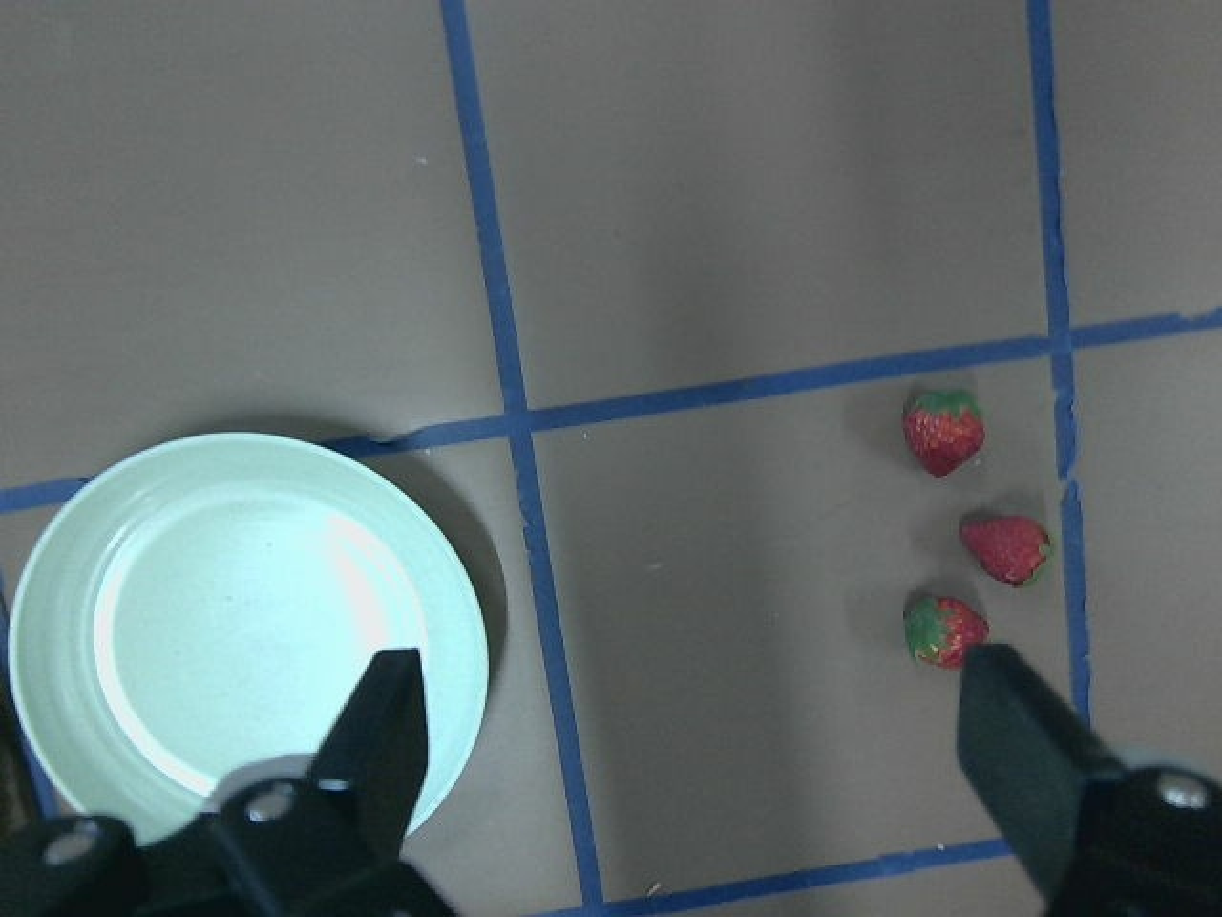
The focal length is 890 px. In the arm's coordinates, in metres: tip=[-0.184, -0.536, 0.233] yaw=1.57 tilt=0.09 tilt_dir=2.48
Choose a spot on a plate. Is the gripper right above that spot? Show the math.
Plate: pixel (210, 597)
Where the gripper would land: (636, 475)
Gap right in the picture: about -0.179 m
Gap up in the picture: about -0.046 m
Picture right, in the arm's axes = (cos(yaw), sin(yaw)) = (cos(1.57), sin(1.57)) = (0.001, 1.000)
Picture up, in the arm's axes = (-sin(yaw), cos(yaw)) = (-1.000, 0.001)
Move = gap right * picture right + gap up * picture up = -0.179 * (0.001, 1.000) + (-0.046) * (-1.000, 0.001) = (0.046, -0.179) m
Goal = tip + move = (-0.184, -0.536) + (0.046, -0.179) = (-0.138, -0.715) m
Length of the move = sqrt(0.046^2 + (-0.179)^2) = 0.185 m
Lined up (within 0.02 m)? 0.185 >= 0.02, so no
